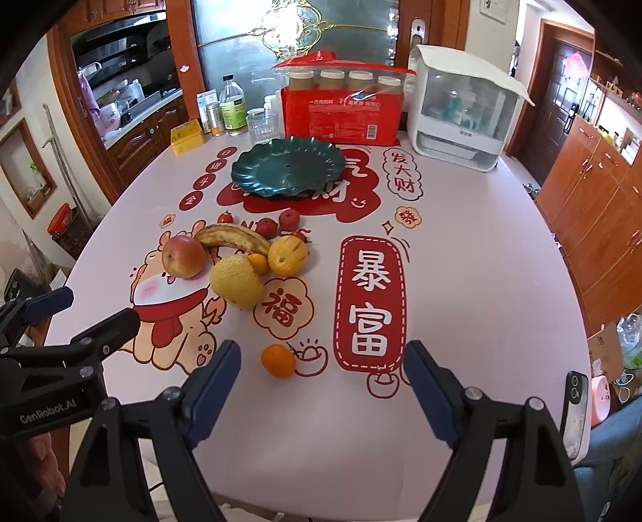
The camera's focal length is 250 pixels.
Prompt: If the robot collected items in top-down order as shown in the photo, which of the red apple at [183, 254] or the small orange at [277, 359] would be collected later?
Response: the small orange

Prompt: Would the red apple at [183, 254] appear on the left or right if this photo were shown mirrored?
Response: right

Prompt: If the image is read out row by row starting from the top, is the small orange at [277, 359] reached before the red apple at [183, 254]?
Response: no

